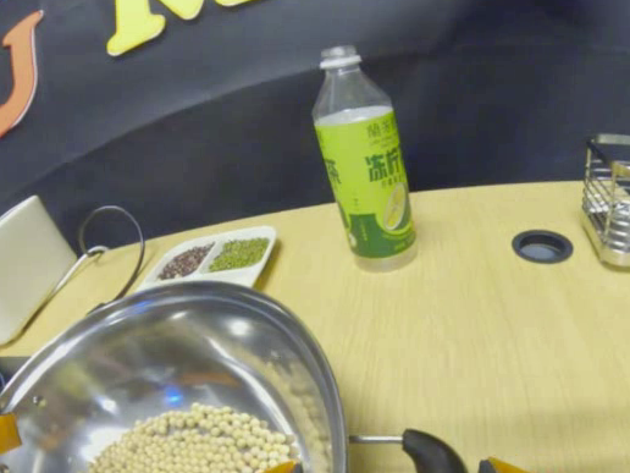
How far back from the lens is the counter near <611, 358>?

Approx. 177 millimeters.

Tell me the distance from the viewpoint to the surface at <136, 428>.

Approx. 228 millimeters.

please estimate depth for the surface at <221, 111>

Approx. 585 millimeters.

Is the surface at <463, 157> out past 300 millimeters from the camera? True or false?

True.

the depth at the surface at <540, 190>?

Approx. 404 millimeters.

